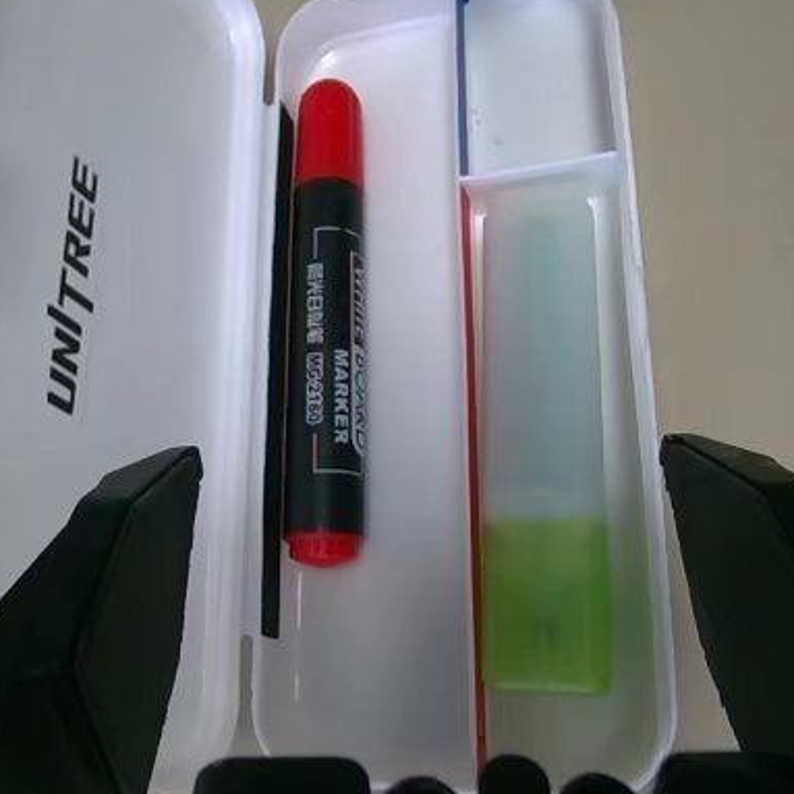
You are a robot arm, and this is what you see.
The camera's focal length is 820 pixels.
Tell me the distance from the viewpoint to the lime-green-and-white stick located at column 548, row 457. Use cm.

17.8 cm

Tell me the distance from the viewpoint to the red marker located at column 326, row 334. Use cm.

19.0 cm

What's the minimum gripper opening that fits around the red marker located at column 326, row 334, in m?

0.018 m

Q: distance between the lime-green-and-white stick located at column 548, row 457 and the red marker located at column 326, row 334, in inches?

2.3 in

